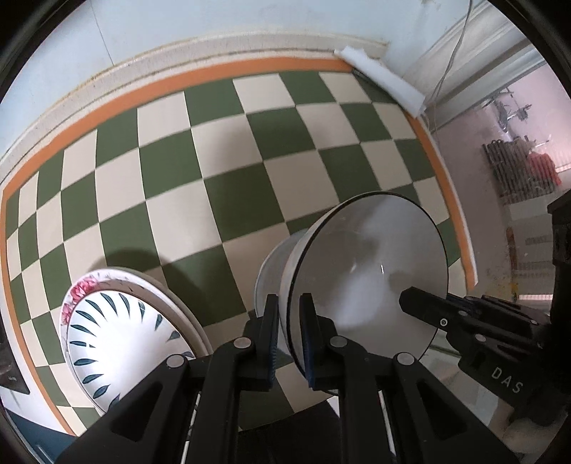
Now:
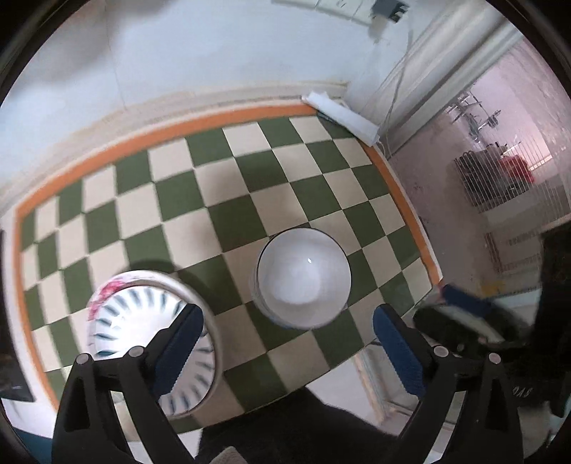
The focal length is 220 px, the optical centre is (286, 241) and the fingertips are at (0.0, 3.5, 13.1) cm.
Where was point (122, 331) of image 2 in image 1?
[99, 340]
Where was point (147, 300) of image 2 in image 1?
[123, 308]
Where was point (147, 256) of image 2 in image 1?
[127, 245]
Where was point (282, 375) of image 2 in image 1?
[289, 394]
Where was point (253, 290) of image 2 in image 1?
[259, 295]
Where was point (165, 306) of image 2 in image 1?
[143, 316]
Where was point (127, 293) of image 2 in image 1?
[99, 297]
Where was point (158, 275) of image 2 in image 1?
[133, 275]
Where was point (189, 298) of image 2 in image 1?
[168, 306]
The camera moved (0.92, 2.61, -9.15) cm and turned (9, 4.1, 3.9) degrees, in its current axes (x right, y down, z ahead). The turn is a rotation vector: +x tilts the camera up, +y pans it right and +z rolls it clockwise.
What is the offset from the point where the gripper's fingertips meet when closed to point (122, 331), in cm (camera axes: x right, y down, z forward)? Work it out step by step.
Match in image 1: (99, 340)
Lens distortion: too large to triangulate
Depth ≈ 22.2 cm
Right of the camera ≈ -22.8 cm
Down from the camera ≈ 12.6 cm
Offset = (right, down, depth) − fingertips = (-22.8, 12.6, 22.2) − (0.0, 3.5, 13.1) = (-22.8, 9.1, 9.1) cm
Would closing now pinch that exact spot? no
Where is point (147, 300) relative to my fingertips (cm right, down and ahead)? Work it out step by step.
Match in image 1: (123, 308)
Lens distortion: too large to triangulate
Depth ≈ 24.2 cm
Right of the camera ≈ -18.5 cm
Down from the camera ≈ 7.8 cm
Offset = (right, down, depth) − fingertips = (-18.5, 7.8, 24.2) − (0.0, 3.5, 13.1) = (-18.5, 4.3, 11.1) cm
Would closing now pinch that exact spot? no
